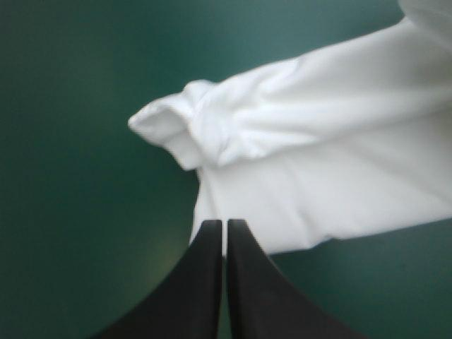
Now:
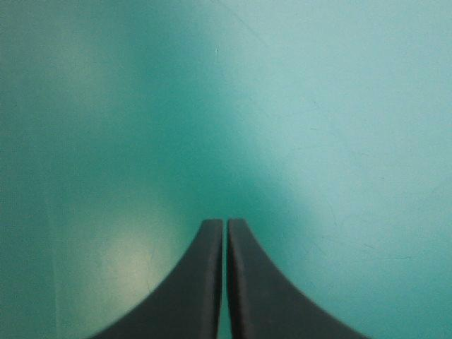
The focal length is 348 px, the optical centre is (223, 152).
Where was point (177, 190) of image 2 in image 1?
hidden
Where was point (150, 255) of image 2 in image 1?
out of view
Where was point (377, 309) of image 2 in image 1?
out of view
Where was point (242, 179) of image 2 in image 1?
hidden
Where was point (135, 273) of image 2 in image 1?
out of view
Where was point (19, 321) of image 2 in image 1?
out of view
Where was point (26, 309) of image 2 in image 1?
out of view
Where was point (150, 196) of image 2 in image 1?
hidden
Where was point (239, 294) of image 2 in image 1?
on the gripper
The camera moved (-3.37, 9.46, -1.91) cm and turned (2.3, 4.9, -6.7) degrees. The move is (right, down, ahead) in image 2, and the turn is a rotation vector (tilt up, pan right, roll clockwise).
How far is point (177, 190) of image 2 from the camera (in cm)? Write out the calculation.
In image 1: hidden, so can't triangulate
Depth ≈ 31.5 cm
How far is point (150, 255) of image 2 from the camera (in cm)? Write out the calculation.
In image 1: out of view, so can't triangulate
Depth ≈ 31.3 cm
